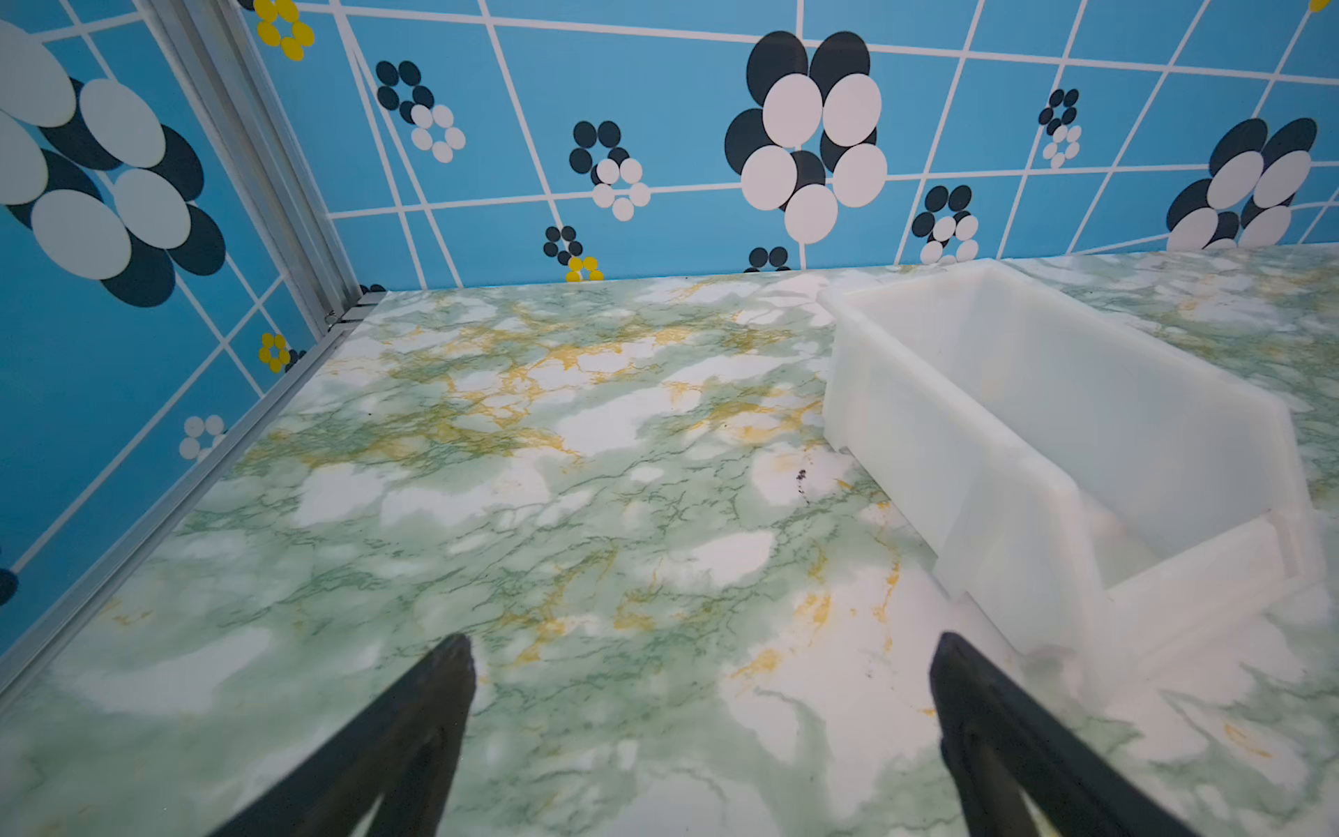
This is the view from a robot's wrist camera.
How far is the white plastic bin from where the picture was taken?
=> Its depth is about 23.8 cm.
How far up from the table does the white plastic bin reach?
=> Its top is 8.1 cm up.
